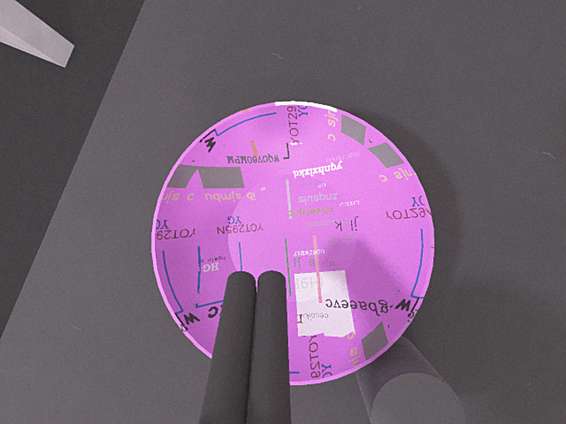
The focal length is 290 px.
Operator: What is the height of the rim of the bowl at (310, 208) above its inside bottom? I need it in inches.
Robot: 1.3
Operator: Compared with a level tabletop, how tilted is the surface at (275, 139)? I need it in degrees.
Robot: 46
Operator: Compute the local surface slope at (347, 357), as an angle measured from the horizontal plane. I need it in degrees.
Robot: 56
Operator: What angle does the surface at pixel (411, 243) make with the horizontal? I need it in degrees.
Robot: 52
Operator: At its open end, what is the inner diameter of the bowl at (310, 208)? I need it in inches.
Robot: 5.5
